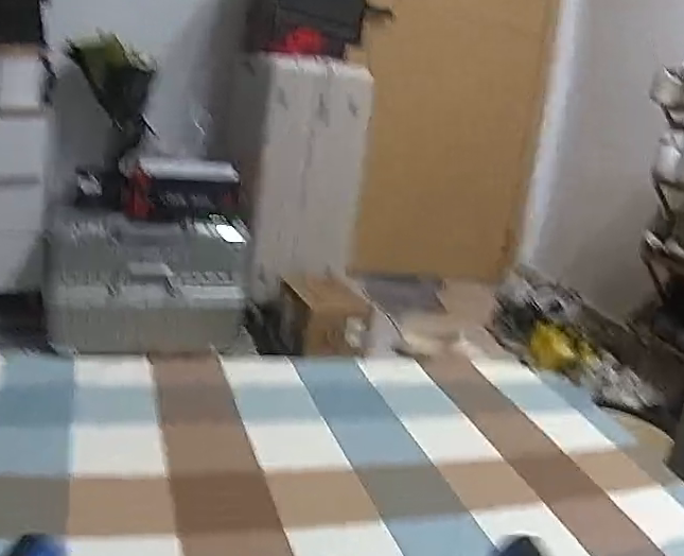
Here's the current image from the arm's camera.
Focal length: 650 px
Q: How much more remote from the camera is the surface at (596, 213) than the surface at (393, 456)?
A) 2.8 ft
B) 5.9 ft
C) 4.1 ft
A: B
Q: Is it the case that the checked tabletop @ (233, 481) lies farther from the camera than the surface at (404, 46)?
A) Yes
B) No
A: B
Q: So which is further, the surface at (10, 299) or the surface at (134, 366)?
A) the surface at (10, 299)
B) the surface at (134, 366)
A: A
